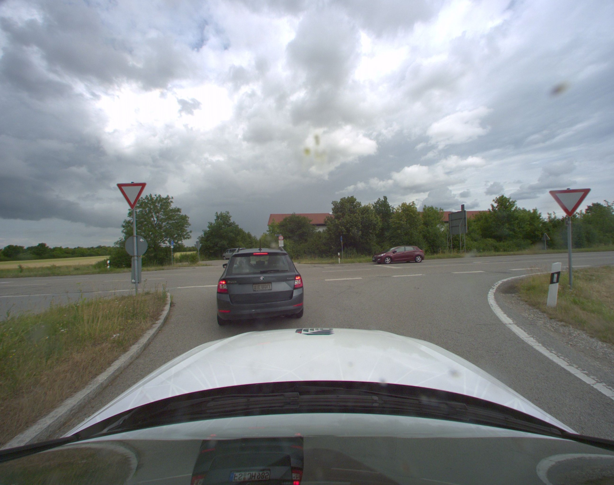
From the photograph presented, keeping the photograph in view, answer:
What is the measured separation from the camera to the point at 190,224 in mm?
30074

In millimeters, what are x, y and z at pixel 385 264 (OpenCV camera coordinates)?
(5642, 1775, 17505)

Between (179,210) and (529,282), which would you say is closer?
(529,282)

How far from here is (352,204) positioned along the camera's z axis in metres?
31.3

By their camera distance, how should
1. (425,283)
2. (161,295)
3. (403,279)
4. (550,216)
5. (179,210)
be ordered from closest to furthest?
1. (161,295)
2. (425,283)
3. (403,279)
4. (179,210)
5. (550,216)

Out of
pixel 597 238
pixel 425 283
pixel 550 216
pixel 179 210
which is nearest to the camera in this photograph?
pixel 425 283

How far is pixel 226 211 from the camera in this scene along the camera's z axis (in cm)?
4596

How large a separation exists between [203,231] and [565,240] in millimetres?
57374

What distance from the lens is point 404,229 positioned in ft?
103

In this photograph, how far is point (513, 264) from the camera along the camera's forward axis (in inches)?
518

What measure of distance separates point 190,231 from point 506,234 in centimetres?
4571

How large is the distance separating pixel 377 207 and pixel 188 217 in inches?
1128

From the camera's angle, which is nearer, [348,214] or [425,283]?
[425,283]

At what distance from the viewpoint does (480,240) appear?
3341 cm

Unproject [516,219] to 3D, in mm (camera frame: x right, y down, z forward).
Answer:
(30181, -3136, 33734)

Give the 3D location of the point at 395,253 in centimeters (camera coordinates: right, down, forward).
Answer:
(681, 101, 1845)

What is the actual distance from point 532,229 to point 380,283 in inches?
1573

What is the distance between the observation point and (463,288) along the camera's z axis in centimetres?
713

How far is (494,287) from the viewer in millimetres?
7093

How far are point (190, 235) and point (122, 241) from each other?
24.6ft

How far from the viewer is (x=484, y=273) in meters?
9.79

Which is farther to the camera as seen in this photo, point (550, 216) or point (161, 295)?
point (550, 216)

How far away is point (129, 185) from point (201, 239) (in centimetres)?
3969
